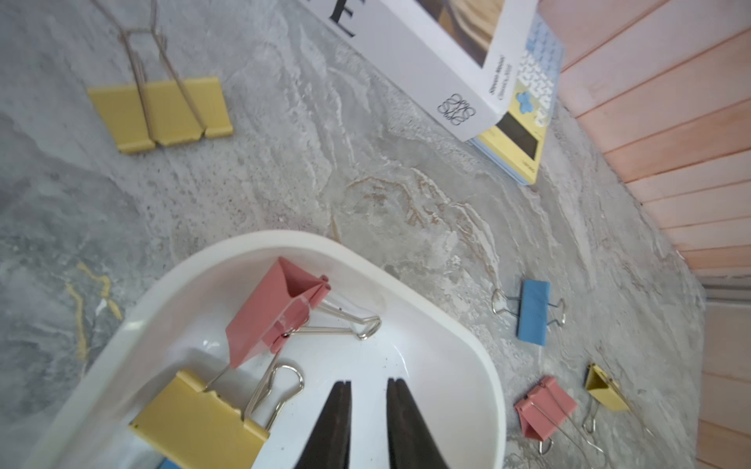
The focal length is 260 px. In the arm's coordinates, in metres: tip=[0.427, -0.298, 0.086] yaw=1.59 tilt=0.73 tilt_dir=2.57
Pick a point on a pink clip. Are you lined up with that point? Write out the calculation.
Pink clip: pixel (551, 399)
Going straight down, the gripper lands at: (320, 346)
Error right in the picture ~ 0.197 m
Error up in the picture ~ -0.061 m
Picture right, in the arm's axes = (cos(yaw), sin(yaw)) = (cos(1.59), sin(1.59)) = (-0.019, 1.000)
Picture up, in the arm's axes = (-sin(yaw), cos(yaw)) = (-1.000, -0.019)
Move = error right * picture right + error up * picture up = 0.197 * (-0.019, 1.000) + (-0.061) * (-1.000, -0.019) = (0.057, 0.198) m
New position = tip + move = (0.427, -0.298) + (0.057, 0.198) = (0.484, -0.100) m
Length of the move = sqrt(0.057**2 + 0.198**2) = 0.206 m
Lined up (within 0.02 m)? 0.206 >= 0.02, so no
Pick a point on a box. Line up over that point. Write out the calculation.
Box: pixel (447, 52)
Going straight down, the gripper lands at: (320, 346)
Error right in the picture ~ 0.064 m
Error up in the picture ~ 0.164 m
Picture right, in the arm's axes = (cos(yaw), sin(yaw)) = (cos(1.59), sin(1.59)) = (-0.019, 1.000)
Picture up, in the arm's axes = (-sin(yaw), cos(yaw)) = (-1.000, -0.019)
Move = error right * picture right + error up * picture up = 0.064 * (-0.019, 1.000) + 0.164 * (-1.000, -0.019) = (-0.165, 0.061) m
New position = tip + move = (0.427, -0.298) + (-0.165, 0.061) = (0.262, -0.237) m
Length of the move = sqrt((-0.165)**2 + 0.061**2) = 0.176 m
Lined up before moving (within 0.02 m)? 0.176 >= 0.02, so no
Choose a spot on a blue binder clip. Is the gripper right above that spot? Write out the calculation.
Blue binder clip: pixel (533, 300)
Going straight down, the gripper lands at: (320, 346)
Error right in the picture ~ 0.178 m
Error up in the picture ~ 0.017 m
Picture right, in the arm's axes = (cos(yaw), sin(yaw)) = (cos(1.59), sin(1.59)) = (-0.019, 1.000)
Picture up, in the arm's axes = (-sin(yaw), cos(yaw)) = (-1.000, -0.019)
Move = error right * picture right + error up * picture up = 0.178 * (-0.019, 1.000) + 0.017 * (-1.000, -0.019) = (-0.020, 0.178) m
New position = tip + move = (0.427, -0.298) + (-0.020, 0.178) = (0.407, -0.120) m
Length of the move = sqrt((-0.020)**2 + 0.178**2) = 0.179 m
Lined up (within 0.02 m)? 0.179 >= 0.02, so no
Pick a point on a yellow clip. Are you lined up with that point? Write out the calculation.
Yellow clip: pixel (600, 385)
Going straight down, the gripper lands at: (320, 346)
Error right in the picture ~ 0.281 m
Error up in the picture ~ -0.064 m
Picture right, in the arm's axes = (cos(yaw), sin(yaw)) = (cos(1.59), sin(1.59)) = (-0.019, 1.000)
Picture up, in the arm's axes = (-sin(yaw), cos(yaw)) = (-1.000, -0.019)
Move = error right * picture right + error up * picture up = 0.281 * (-0.019, 1.000) + (-0.064) * (-1.000, -0.019) = (0.059, 0.282) m
New position = tip + move = (0.427, -0.298) + (0.059, 0.282) = (0.486, -0.016) m
Length of the move = sqrt(0.059**2 + 0.282**2) = 0.288 m
Lined up (within 0.02 m)? 0.288 >= 0.02, so no
